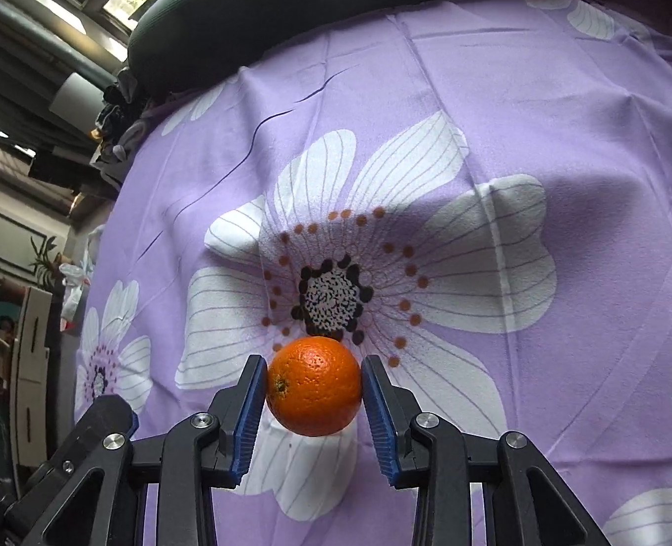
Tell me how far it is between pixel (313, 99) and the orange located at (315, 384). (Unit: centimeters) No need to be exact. Close to 25 centimeters.
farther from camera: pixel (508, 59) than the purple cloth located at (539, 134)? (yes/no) Yes.
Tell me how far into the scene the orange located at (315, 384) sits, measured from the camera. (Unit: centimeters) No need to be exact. The orange located at (315, 384) sits about 11 centimeters away.
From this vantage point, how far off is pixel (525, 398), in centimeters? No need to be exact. Pixel (525, 398) sits about 11 centimeters away.
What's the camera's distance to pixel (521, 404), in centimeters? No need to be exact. That's 11 centimeters.
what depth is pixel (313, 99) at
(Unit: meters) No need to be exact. Roughly 0.25 meters from the viewpoint.
